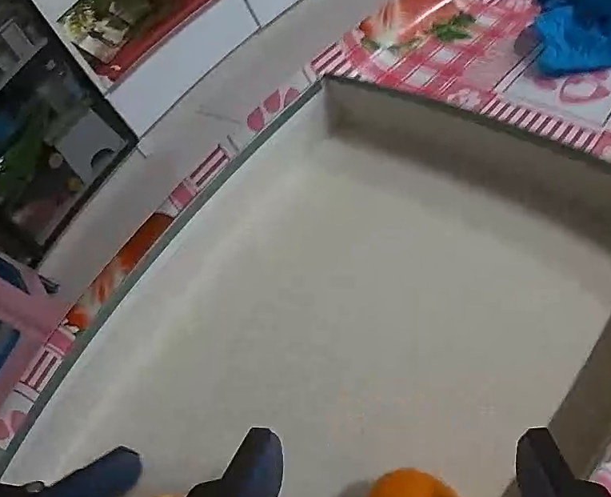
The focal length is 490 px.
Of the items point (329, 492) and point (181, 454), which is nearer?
point (329, 492)

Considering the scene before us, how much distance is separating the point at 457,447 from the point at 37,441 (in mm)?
204

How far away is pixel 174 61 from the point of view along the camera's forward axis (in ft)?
4.681

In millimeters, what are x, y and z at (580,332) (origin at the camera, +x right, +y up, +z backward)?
(102, -30, -162)

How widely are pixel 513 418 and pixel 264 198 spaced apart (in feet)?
0.553

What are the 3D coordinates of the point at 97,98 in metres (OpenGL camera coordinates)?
(-0.621, 0.446, -1.324)

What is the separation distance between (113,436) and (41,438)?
41mm

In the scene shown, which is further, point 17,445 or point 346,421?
point 17,445

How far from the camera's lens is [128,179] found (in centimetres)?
142.7

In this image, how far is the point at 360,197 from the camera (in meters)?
0.245

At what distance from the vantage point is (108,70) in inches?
52.65

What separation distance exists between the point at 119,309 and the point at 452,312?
156 mm

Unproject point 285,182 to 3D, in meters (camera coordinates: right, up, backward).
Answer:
(-0.011, 0.036, -0.269)

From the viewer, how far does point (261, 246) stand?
0.831 ft

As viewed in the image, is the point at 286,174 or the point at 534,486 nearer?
the point at 534,486

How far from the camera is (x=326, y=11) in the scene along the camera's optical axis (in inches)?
61.74

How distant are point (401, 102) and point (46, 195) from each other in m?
1.388

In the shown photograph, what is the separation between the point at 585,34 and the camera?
0.250 meters

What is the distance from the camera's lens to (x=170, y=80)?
1.449m

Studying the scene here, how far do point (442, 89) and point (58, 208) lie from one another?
1.379 meters

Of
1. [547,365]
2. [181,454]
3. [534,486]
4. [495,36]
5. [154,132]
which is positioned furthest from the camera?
[154,132]

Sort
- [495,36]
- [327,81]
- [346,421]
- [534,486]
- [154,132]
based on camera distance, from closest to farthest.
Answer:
[534,486]
[346,421]
[327,81]
[495,36]
[154,132]

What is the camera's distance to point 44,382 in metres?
0.241
